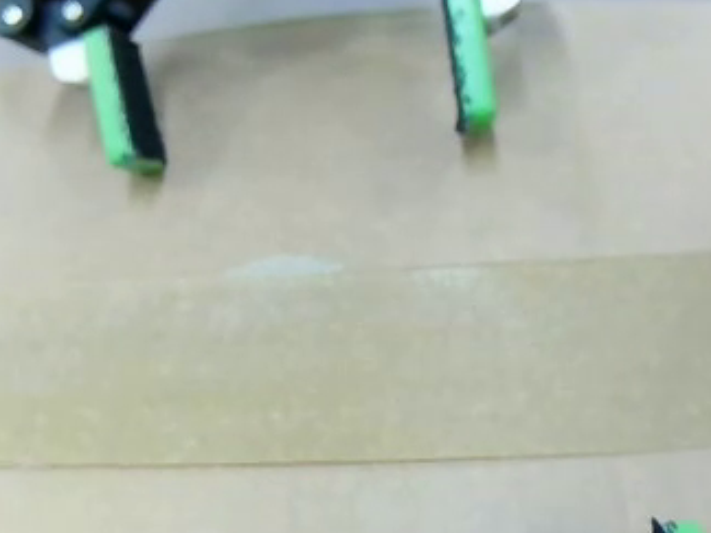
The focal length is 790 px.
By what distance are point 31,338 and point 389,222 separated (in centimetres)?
8.9

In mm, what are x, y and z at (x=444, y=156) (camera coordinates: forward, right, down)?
(195, 22, -27)

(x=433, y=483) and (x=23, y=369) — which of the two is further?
(x=23, y=369)

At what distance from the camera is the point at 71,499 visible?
155 mm

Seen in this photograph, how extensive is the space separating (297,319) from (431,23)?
11.3cm

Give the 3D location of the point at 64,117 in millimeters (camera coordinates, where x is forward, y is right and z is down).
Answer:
(226, -86, -46)

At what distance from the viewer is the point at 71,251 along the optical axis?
0.194 m

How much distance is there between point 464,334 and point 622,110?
3.08 inches

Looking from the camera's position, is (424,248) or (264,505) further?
(424,248)

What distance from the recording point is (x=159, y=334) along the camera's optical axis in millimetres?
176

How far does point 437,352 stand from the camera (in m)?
0.164

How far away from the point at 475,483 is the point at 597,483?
2.4 centimetres

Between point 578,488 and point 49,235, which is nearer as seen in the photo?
point 578,488

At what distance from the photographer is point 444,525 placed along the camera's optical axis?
14.2cm

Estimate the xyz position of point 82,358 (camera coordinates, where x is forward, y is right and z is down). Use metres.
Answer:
(0.175, -0.063, 0.020)

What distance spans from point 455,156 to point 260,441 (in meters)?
0.084

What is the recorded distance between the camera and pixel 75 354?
0.579ft

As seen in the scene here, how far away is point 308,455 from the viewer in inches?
6.08

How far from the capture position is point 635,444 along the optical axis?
146 millimetres

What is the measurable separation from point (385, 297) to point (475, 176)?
40mm

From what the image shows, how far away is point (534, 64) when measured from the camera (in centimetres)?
21.7
